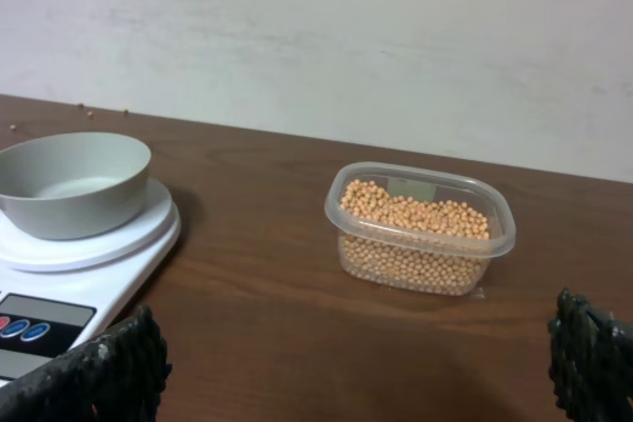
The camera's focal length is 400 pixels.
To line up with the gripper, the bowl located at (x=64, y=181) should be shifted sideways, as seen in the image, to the right.
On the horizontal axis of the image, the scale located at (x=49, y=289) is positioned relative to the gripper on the left.
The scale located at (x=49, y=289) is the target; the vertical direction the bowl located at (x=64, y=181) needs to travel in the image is down.
